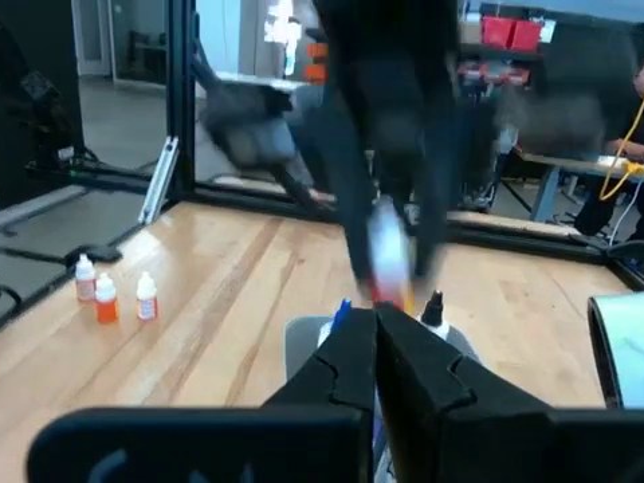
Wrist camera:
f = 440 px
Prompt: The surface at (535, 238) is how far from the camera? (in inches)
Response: I'd estimate 29.3 in.

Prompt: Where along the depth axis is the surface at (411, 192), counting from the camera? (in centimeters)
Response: 18.5 cm, roughly.

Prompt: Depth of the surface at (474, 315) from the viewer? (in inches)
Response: 20.3 in from the camera.

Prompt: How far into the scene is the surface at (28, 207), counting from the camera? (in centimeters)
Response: The depth is 264.2 cm.

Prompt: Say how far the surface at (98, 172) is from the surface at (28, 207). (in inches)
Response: They're about 90.9 in apart.

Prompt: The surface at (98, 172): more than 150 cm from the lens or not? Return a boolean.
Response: false

